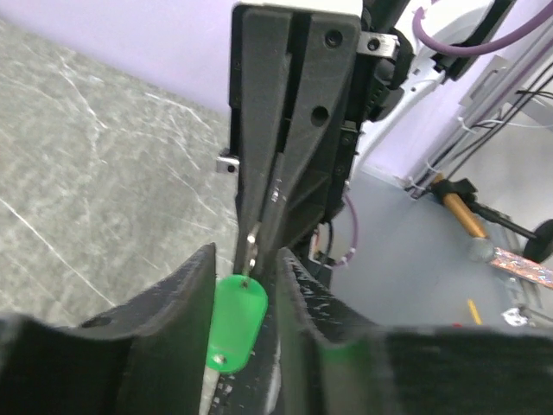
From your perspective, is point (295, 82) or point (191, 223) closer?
point (295, 82)

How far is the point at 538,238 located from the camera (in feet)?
2.693

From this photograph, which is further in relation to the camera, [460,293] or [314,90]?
[460,293]

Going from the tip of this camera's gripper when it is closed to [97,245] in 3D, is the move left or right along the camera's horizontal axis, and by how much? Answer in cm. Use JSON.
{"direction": "left", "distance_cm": 23.1}

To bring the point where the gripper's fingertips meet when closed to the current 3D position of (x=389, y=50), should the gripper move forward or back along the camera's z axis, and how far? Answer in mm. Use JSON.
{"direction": "forward", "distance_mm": 28}

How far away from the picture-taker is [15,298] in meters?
0.413

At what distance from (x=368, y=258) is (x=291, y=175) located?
53.5 centimetres

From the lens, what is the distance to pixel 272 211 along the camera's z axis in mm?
158

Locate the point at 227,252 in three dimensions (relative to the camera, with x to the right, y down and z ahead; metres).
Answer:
(-0.075, 0.069, 0.565)

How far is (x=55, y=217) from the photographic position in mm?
497

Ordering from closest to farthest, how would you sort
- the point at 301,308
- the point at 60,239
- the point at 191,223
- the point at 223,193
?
the point at 301,308 → the point at 60,239 → the point at 191,223 → the point at 223,193

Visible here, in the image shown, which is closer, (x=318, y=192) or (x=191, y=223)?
(x=318, y=192)

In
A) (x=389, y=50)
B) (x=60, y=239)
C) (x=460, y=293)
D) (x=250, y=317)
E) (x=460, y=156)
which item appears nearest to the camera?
(x=250, y=317)

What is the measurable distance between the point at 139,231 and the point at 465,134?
627 mm

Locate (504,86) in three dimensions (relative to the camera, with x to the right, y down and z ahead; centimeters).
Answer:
(40.6, -21.7, 67.9)

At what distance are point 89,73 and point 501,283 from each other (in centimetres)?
92.3

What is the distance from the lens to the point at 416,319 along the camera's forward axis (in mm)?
611

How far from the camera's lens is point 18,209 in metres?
0.484

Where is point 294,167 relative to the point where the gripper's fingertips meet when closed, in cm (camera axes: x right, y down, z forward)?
(2.0, -3.6, 1.3)

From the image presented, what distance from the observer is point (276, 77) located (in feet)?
0.540

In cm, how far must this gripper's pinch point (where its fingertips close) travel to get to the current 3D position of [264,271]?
1.3

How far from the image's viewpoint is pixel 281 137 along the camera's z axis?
16.8 centimetres

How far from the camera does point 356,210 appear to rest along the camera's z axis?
0.739 m

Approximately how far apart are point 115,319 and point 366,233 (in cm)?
66.0

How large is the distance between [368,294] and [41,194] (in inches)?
20.35

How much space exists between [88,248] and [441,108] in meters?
0.693

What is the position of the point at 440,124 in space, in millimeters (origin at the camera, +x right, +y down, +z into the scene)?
(338, -171, 785)
